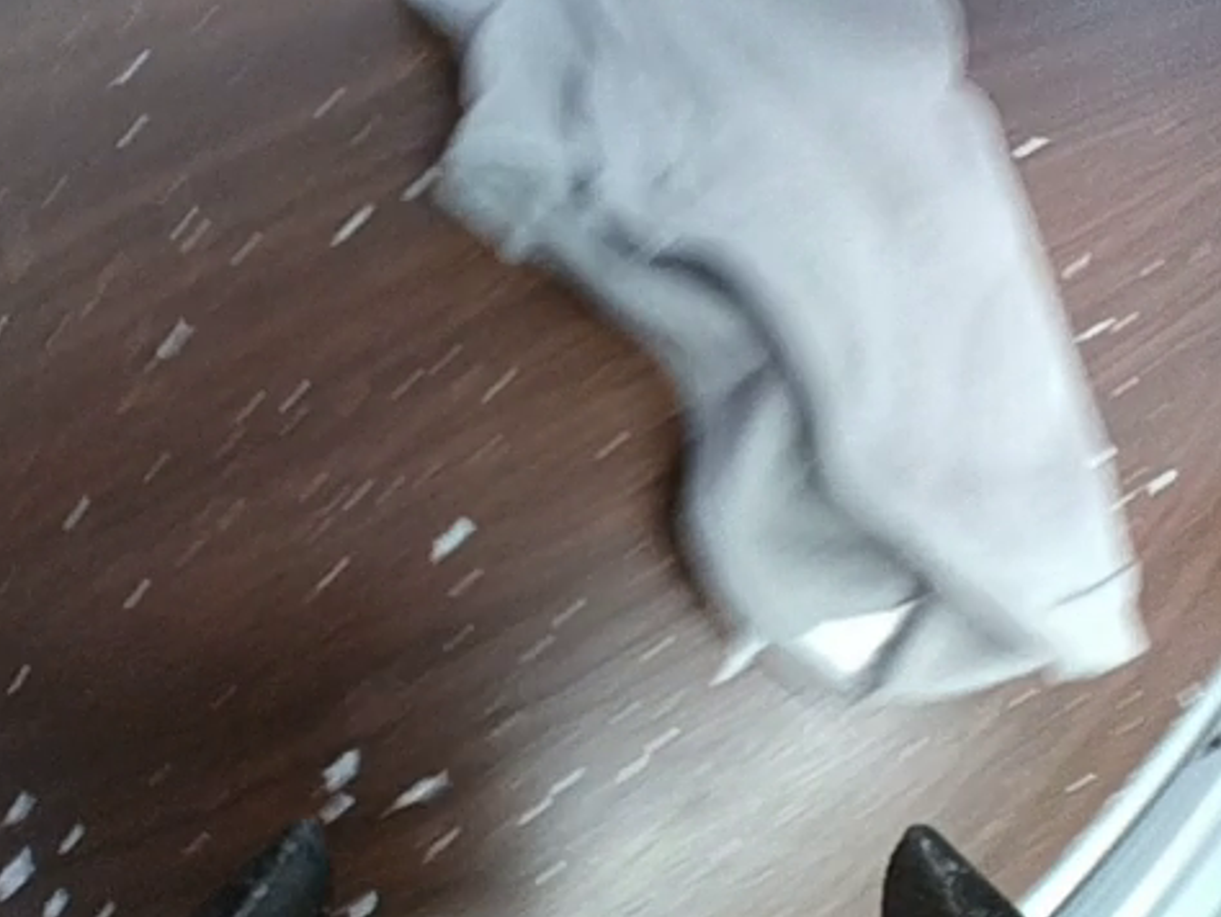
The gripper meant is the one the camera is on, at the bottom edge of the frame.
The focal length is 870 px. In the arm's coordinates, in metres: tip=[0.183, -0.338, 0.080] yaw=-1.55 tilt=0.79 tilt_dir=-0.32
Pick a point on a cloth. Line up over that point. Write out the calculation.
Cloth: pixel (722, 122)
Where the gripper would land: (498, 800)
Gap right in the image ≈ 0.043 m
Gap up in the image ≈ 0.149 m
Image right, in the arm's axes = (cos(yaw), sin(yaw)) = (cos(-1.55), sin(-1.55)) = (0.021, -1.000)
Image up, in the arm's axes = (-sin(yaw), cos(yaw)) = (1.000, 0.021)
Move = gap right × image right + gap up × image up = 0.043 × (0.021, -1.000) + 0.149 × (1.000, 0.021) = (0.150, -0.040) m
New position = tip + move = (0.183, -0.338) + (0.150, -0.040) = (0.333, -0.378) m
Distance to move = √(0.150² + (-0.040)²) = 0.155 m
Lined up before moving (within 0.02 m)? 0.155 ≥ 0.02, so no
